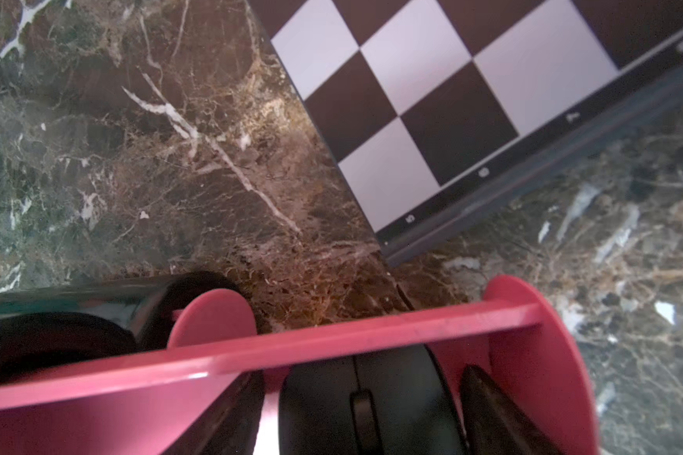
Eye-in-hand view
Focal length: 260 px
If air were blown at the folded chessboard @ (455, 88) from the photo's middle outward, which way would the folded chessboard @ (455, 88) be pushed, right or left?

right

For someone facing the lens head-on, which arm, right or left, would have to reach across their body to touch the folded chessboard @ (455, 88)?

right

